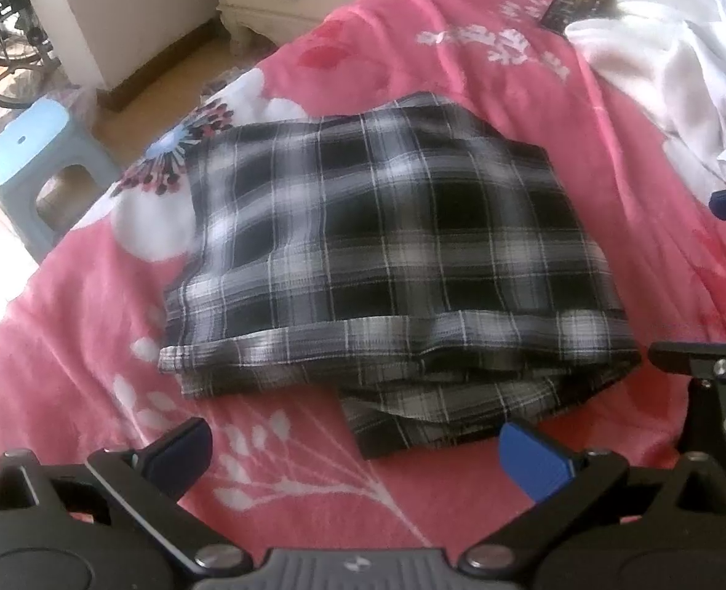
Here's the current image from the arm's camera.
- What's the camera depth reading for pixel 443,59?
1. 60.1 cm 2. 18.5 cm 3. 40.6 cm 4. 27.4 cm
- 3.
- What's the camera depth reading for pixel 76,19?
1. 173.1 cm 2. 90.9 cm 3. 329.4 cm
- 2.
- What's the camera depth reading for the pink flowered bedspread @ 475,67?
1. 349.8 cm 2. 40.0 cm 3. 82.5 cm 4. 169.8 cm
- 2.
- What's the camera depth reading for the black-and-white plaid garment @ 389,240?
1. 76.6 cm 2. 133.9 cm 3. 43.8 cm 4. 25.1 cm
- 4.
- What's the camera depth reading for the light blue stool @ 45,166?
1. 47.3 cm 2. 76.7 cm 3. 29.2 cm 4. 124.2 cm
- 2.
